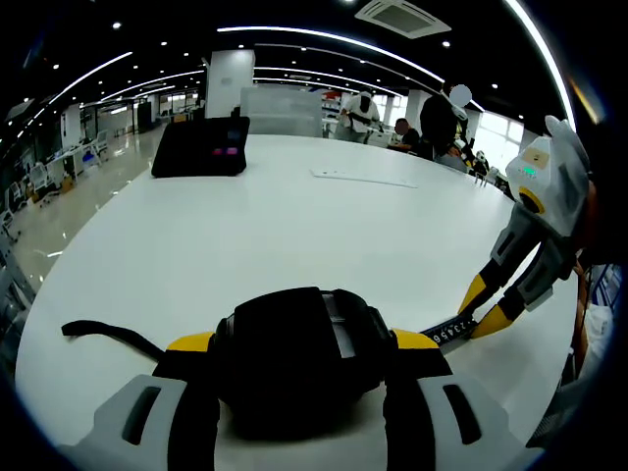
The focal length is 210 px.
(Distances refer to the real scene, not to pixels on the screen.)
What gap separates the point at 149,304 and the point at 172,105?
6.29 meters

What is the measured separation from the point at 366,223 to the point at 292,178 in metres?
0.20

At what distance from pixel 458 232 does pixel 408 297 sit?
0.849 ft

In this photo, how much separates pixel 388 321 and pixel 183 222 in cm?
28.0

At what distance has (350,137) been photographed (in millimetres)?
2425

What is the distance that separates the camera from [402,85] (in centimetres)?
467.3

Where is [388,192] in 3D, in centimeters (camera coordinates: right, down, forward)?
(18.2, -10.7, 44.2)

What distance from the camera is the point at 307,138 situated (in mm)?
935

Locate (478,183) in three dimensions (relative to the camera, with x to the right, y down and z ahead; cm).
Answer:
(115.9, -38.6, 102.6)

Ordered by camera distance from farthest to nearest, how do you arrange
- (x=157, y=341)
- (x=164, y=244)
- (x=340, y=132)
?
1. (x=340, y=132)
2. (x=164, y=244)
3. (x=157, y=341)

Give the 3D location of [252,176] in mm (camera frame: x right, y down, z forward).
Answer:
(-118, -135, 418)

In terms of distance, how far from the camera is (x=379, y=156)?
2.676 ft

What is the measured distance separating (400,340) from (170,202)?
14.49 inches

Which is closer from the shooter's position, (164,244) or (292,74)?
(164,244)

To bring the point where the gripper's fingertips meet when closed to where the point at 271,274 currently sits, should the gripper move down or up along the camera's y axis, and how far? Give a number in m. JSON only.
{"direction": "up", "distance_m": 0.024}

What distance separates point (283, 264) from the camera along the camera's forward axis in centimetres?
21.6

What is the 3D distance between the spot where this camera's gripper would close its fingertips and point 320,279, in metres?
0.09

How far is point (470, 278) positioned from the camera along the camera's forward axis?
0.749 ft

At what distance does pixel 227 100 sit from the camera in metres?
3.92

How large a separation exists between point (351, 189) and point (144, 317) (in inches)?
16.18

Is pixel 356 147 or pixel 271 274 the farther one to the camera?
pixel 356 147

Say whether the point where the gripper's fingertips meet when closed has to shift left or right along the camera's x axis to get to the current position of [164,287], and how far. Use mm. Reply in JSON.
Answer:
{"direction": "left", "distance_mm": 143}

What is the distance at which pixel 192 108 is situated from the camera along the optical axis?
3.96 metres

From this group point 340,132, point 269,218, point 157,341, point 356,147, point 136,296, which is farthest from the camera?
point 340,132

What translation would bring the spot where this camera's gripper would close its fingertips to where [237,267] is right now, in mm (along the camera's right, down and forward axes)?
(-75, -30, 88)

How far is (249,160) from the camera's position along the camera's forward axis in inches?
20.42

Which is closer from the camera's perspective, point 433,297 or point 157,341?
point 157,341
